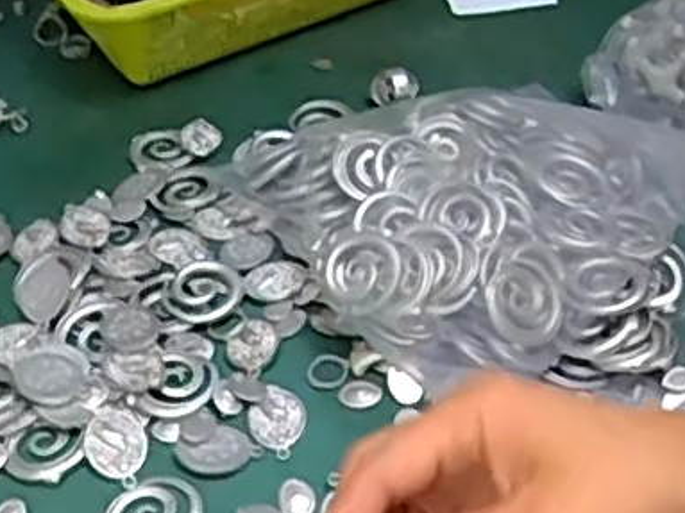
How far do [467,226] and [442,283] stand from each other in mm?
34

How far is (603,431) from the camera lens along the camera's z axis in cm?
29.6

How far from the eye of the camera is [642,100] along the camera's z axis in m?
0.562

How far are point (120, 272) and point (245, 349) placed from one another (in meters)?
0.085

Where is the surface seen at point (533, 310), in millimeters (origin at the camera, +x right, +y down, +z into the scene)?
(85, 24, 461)

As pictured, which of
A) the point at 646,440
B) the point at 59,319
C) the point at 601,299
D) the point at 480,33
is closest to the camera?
the point at 646,440

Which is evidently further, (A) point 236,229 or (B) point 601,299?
(A) point 236,229

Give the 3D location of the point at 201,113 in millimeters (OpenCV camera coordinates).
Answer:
(-87, -88, 636)

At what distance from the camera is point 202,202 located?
1.871ft

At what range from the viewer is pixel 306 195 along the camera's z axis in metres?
0.530

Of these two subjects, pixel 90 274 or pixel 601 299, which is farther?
pixel 90 274

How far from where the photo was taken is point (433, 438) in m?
0.305

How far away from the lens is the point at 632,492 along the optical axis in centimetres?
29.0

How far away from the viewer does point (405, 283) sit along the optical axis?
464 mm

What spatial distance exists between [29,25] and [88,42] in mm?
65

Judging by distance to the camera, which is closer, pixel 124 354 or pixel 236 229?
pixel 124 354

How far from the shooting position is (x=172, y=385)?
477mm

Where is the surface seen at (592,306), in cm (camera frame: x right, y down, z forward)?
(11.1, 2.2, 45.7)

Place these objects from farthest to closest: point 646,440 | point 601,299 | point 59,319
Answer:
point 59,319 > point 601,299 > point 646,440

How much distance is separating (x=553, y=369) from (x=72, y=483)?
0.212 m

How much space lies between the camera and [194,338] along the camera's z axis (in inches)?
19.60

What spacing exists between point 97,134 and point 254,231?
0.480 ft

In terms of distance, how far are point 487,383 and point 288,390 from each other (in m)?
0.177
